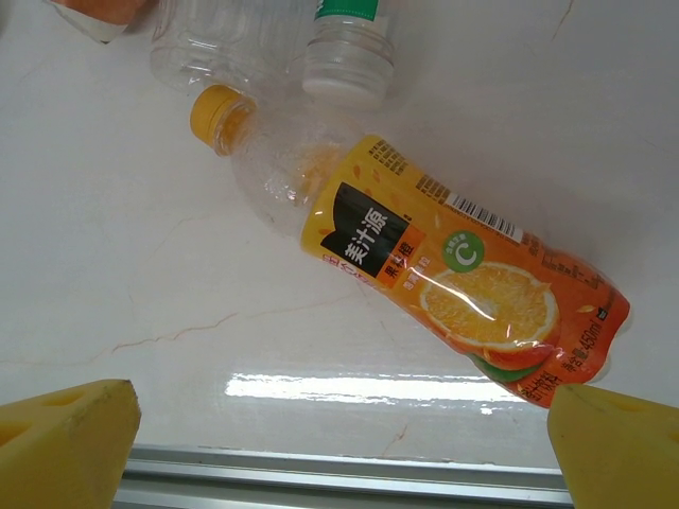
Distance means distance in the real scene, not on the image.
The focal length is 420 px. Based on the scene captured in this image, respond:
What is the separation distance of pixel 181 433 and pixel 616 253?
0.873 feet

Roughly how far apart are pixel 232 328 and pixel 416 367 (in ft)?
0.357

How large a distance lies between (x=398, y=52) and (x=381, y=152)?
0.248 feet

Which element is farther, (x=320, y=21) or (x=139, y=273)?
(x=139, y=273)

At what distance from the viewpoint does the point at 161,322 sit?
0.261 m

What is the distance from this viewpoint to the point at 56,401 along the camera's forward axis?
79 millimetres

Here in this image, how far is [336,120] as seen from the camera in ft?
0.610

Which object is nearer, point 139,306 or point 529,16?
point 529,16

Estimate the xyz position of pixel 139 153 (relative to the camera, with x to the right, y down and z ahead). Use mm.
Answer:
(-122, -63, 256)

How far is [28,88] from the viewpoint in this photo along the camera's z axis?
27.3cm

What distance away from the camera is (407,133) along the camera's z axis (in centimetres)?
21.6

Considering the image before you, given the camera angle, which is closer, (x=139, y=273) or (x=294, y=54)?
(x=294, y=54)

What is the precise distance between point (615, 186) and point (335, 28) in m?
0.148

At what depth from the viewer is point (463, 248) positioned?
6.29 inches

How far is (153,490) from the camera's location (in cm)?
26.7

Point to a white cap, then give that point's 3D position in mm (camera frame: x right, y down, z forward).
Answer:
(345, 53), at (3, -87, 179)

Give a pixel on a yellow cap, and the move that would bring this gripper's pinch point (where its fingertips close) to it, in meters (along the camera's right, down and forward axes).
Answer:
[218, 115], offset (-0.057, -0.099, 0.100)

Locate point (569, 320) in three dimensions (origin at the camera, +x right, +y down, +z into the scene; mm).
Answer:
(83, 24, 149)

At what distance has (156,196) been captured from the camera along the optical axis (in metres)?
0.255
